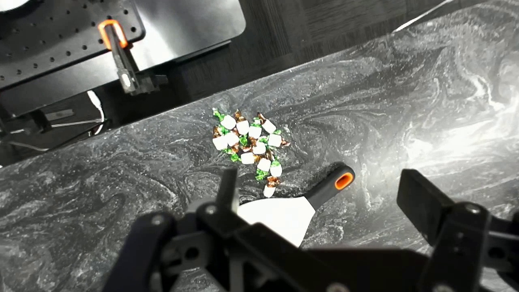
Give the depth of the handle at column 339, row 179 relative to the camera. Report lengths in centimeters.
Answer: Maybe 53.8 centimeters.
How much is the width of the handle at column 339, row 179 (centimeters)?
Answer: 3.6 centimeters, roughly.
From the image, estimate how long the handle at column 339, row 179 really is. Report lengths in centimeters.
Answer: Around 9.6 centimeters, longest side.
